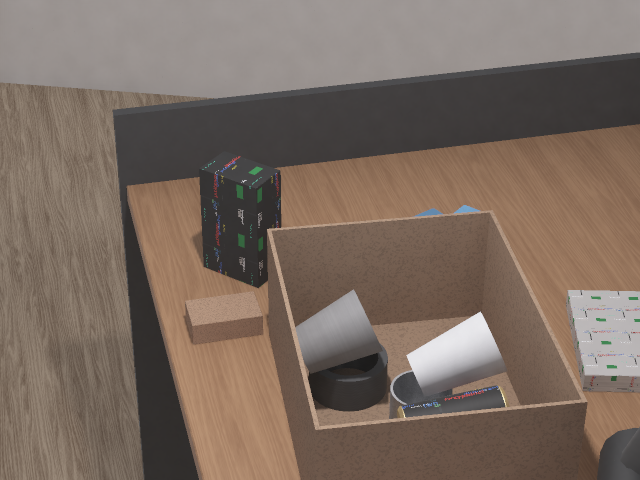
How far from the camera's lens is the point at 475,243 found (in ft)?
6.266

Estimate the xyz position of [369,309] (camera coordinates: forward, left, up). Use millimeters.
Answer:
(1941, -67, -94)

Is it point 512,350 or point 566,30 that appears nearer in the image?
point 512,350

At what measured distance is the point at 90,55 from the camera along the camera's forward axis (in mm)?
4417

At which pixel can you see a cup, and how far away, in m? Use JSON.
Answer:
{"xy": [457, 357], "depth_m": 1.666}

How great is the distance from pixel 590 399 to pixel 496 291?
185 mm

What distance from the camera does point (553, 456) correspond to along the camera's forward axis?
1.597 m

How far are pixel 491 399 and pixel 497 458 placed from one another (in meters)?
0.067

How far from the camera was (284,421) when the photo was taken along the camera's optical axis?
1.792 metres

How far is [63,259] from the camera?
12.076ft

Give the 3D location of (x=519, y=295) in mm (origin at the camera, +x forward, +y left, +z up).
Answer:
(1777, -247, -69)

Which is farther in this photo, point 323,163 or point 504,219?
point 323,163

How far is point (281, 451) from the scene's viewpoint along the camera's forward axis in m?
1.745

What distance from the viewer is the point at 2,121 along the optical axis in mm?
4302

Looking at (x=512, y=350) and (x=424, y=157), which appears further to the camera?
(x=424, y=157)

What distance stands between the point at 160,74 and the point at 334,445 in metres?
3.014

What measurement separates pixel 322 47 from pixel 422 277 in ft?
8.015

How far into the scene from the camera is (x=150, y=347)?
2451 mm
